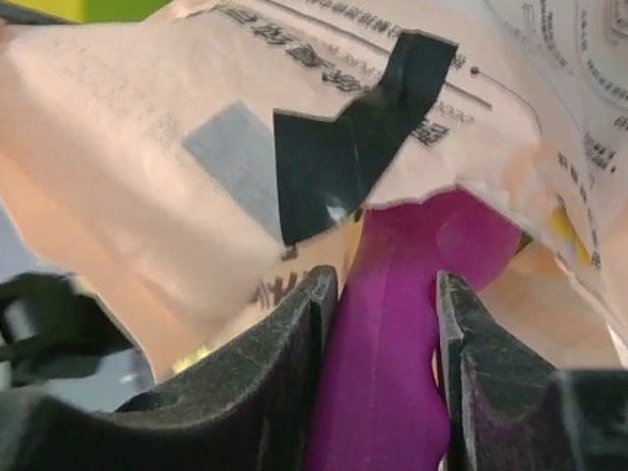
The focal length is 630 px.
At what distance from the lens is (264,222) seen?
14.7 cm

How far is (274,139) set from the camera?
0.156 m

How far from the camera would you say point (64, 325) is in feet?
1.831

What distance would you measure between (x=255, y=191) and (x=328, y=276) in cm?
2.6

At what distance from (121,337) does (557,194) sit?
51.2 centimetres

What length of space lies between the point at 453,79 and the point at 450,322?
0.270 feet

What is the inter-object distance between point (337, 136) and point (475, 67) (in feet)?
0.153

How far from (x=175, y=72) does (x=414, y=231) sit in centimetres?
7.3

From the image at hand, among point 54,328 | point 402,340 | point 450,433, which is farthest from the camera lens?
point 54,328

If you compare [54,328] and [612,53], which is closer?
[612,53]

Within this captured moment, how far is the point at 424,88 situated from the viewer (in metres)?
0.164

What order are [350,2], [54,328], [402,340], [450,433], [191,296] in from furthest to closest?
[54,328] > [350,2] > [191,296] > [402,340] > [450,433]

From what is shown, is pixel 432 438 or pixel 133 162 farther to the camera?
pixel 133 162

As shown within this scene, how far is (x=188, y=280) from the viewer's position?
0.153 m

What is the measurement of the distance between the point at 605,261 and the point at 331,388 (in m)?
0.097

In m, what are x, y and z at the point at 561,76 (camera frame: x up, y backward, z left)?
(0.049, -0.184, -0.076)

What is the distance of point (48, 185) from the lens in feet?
0.533

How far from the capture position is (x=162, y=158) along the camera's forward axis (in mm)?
155

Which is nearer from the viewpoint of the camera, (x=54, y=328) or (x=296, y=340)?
(x=296, y=340)

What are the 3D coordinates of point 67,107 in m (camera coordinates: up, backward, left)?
(0.032, -0.164, 0.059)

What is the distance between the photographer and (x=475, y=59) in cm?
17.1

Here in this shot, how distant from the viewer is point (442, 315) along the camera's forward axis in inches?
4.62

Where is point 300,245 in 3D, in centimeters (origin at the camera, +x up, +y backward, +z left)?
(-0.2, -14.5, 0.2)
